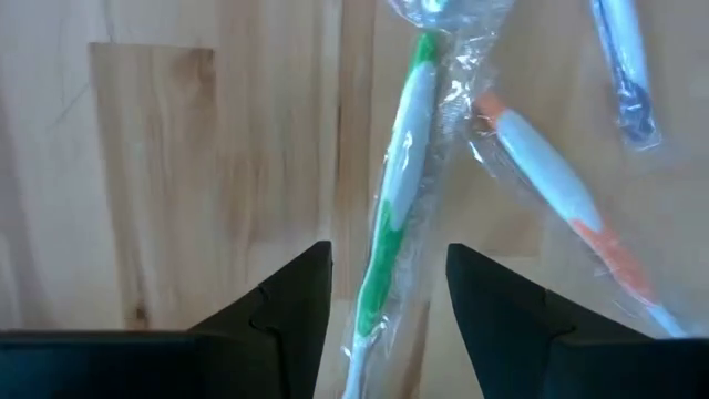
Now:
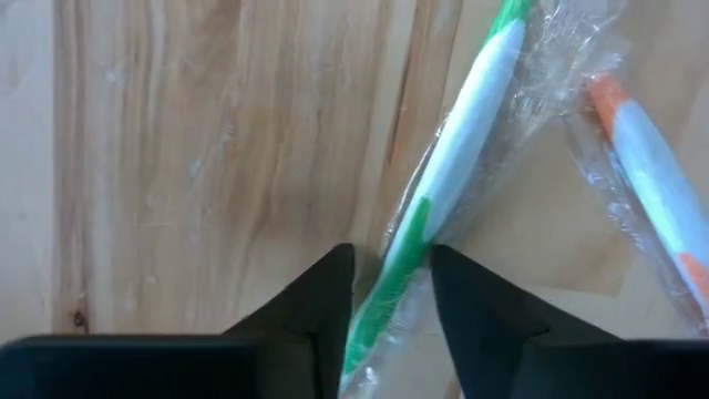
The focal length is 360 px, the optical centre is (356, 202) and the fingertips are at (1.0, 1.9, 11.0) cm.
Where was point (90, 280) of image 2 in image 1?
[143, 287]
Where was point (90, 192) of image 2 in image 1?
[135, 224]
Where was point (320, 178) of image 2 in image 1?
[290, 196]
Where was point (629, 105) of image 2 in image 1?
[508, 114]
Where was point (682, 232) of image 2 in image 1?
[569, 202]
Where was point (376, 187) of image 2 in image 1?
[331, 196]
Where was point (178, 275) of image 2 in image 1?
[202, 277]
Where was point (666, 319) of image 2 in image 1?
[577, 270]
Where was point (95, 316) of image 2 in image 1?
[150, 311]
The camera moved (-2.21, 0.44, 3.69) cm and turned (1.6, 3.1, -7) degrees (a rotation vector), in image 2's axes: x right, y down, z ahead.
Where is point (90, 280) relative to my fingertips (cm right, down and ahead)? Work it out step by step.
Match in image 1: (143, 287)
Lens distortion: small
Corrected for the turn = (143, 287) rotated by (-1.6, -3.1, 7) degrees = (104, 272)
Disparity in x = 104 − 90 = 14 px
Pixels from centre = 104 − 356 = -252 px
Depth = (focal length × move right − pixels from centre × move ahead) ÷ disparity = (360 × (-2.21) − (-252) × 3.69) ÷ 14 = (-795.6 − (-929.88)) ÷ 14 = 134.28 ÷ 14 = 9.6 cm
Right of the camera = (x − centre x) × depth ÷ focal length = (90 − 356) × 9.6 ÷ 360 = -7.1 cm
Down from the camera = (y − centre y) × depth ÷ focal length = (280 − 202) × 9.6 ÷ 360 = 2.1 cm
Offset = (right, down, depth) − fingertips = (-7.1, 2.1, 9.6) − (1.0, 1.9, 11.0) = (-8.1, 0.2, -1.4) cm
Between the fingers? no
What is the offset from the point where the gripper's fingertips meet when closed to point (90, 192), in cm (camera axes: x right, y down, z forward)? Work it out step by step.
Match in image 1: (135, 224)
Lens distortion: small
Corrected for the turn = (135, 224) rotated by (-1.6, -3.1, 7) degrees = (105, 206)
Disparity in x = 105 − 90 = 15 px
Pixels from centre = 105 − 356 = -251 px
Depth = (focal length × move right − pixels from centre × move ahead) ÷ disparity = (360 × (-2.21) − (-251) × 3.69) ÷ 15 = (-795.6 − (-926.19)) ÷ 15 = 130.59 ÷ 15 = 8.7 cm
Right of the camera = (x − centre x) × depth ÷ focal length = (90 − 356) × 8.7 ÷ 360 = -6.4 cm
Down from the camera = (y − centre y) × depth ÷ focal length = (192 − 202) × 8.7 ÷ 360 = -0.2 cm
Offset = (right, down, depth) − fingertips = (-6.4, -0.2, 8.7) − (1.0, 1.9, 11.0) = (-7.4, -2.1, -2.3) cm
Between the fingers? no
